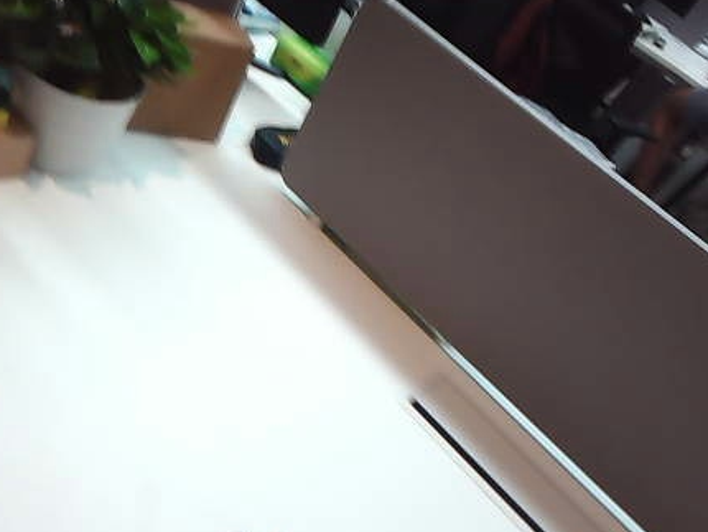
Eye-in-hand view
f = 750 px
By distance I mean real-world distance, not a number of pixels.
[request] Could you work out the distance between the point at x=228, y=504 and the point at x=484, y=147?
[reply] 50.6 cm
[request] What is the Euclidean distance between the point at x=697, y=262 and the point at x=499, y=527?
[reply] 35.9 cm
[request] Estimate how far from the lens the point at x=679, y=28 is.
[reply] 339.4 cm
